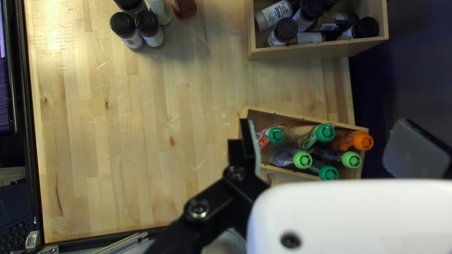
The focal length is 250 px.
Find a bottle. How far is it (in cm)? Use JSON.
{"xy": [121, 23], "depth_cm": 47.8}
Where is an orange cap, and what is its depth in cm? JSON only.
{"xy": [363, 140], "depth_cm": 45.0}
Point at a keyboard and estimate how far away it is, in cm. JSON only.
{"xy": [14, 231], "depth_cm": 55.7}
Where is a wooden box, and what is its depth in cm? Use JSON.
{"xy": [335, 47], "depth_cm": 53.8}
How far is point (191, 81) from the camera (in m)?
0.596
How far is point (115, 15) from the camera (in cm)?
47.8
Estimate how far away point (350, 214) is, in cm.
7.5
